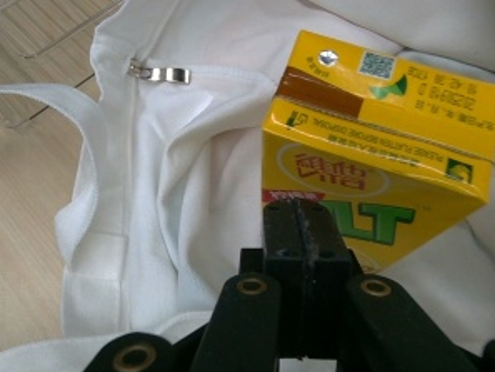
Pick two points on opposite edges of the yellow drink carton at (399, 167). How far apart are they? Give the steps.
True span ≈ 6.2 cm
Opposite edges: (263, 129), (489, 193)
Apparent span = sqrt((489 - 263)^2 + (193 - 129)^2) = 235 px
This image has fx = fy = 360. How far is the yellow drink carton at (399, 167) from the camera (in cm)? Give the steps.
Distance = focal length * true span / apparent span = 360 * 6.2 / 235 = 9.5 cm
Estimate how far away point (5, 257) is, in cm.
19.9
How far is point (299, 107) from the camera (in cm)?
10.6
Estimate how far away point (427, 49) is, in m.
0.19
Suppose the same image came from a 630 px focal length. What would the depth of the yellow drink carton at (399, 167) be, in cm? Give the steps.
Distance = focal length * true span / apparent span = 630 * 6.2 / 235 = 16.6 cm
